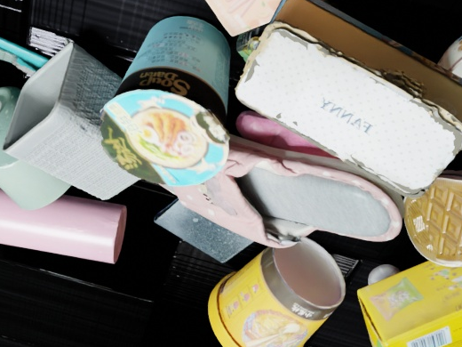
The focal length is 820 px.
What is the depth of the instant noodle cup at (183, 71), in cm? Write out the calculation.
Opposite edges: (169, 16), (169, 186)
Actual size parallel to the image plane: about 14.6 cm
Apparent size = 186 - 16 = 170 px
Depth = focal length * actual size / apparent size = 820 * 14.6 / 170 = 70.4 cm
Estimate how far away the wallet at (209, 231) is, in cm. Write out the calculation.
Opposite edges: (161, 210), (239, 253)
Actual size parallel to the image plane: about 9.7 cm
Apparent size = sqrt((239 - 161)^2 + (253 - 210)^2) = 89 px
Depth = focal length * actual size / apparent size = 820 * 9.7 / 89 = 89.4 cm
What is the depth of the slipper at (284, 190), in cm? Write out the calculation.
Opposite edges: (167, 187), (396, 237)
Actual size parallel to the image plane: about 21.2 cm
Apparent size = sqrt((396 - 167)^2 + (237 - 187)^2) = 234 px
Depth = focal length * actual size / apparent size = 820 * 21.2 / 234 = 74.3 cm
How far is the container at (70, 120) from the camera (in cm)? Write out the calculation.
Opposite edges: (12, 117), (138, 179)
Actual size parallel to the image plane: about 12.8 cm
Apparent size = sqrt((138 - 12)^2 + (179 - 117)^2) = 140 px
Depth = focal length * actual size / apparent size = 820 * 12.8 / 140 = 75.0 cm
